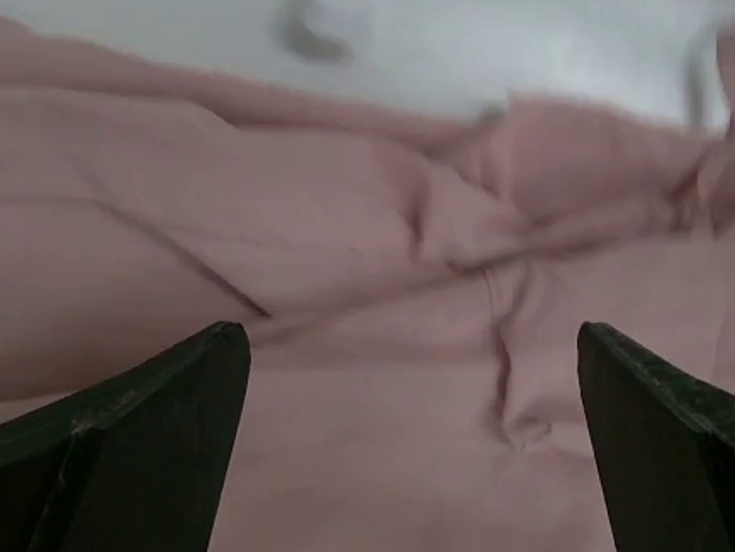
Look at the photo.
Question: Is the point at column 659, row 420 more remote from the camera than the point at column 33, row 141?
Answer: No.

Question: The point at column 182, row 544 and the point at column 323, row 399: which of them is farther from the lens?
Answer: The point at column 323, row 399.

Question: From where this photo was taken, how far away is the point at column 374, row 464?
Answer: 0.274 metres.

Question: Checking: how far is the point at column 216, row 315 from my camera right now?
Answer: 0.278 metres.

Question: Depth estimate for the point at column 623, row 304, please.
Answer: 0.275 metres.

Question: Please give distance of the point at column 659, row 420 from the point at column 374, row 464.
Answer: 0.194 metres.

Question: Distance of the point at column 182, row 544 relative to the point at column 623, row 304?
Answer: 0.215 metres.

